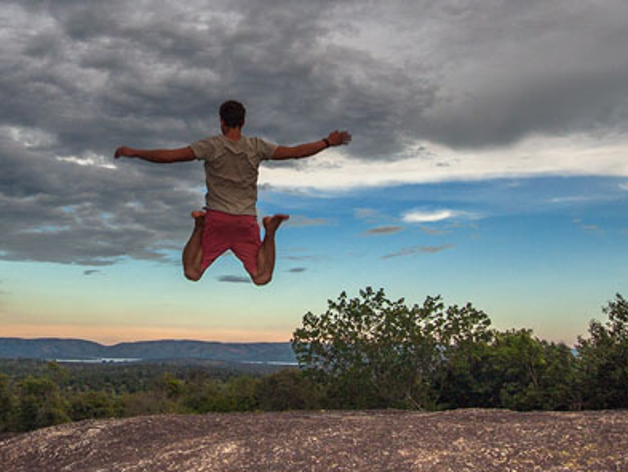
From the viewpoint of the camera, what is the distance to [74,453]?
14.8m

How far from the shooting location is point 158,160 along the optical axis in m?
8.00

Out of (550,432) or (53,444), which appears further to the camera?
(53,444)

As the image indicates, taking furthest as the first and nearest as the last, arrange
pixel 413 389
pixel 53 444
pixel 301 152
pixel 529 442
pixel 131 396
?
pixel 131 396 > pixel 413 389 > pixel 53 444 > pixel 529 442 > pixel 301 152

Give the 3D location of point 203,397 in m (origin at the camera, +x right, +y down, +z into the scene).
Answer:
(-8.33, 11.92, 53.04)

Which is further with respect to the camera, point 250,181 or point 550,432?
point 550,432

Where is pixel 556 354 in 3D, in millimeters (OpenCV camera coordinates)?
(9768, 4866, 31808)

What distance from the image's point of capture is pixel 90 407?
59845 millimetres

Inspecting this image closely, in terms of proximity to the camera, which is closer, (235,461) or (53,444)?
(235,461)

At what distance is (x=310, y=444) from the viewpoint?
40.3 feet

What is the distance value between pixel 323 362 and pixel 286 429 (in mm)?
19334

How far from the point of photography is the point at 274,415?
1755cm

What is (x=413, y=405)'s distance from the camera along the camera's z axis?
30811mm

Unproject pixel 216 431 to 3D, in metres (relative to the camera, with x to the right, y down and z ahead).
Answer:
(-2.03, 3.95, 14.61)

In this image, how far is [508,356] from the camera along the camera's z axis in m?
31.3

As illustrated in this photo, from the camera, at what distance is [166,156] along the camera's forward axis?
317 inches

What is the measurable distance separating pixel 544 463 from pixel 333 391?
80.1 ft

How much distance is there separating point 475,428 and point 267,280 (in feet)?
17.0

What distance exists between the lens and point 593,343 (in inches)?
1194

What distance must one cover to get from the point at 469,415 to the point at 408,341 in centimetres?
1728

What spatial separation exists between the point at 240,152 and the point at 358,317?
25.1m

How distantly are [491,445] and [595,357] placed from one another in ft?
65.5

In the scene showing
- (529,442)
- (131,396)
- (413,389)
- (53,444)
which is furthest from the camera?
(131,396)
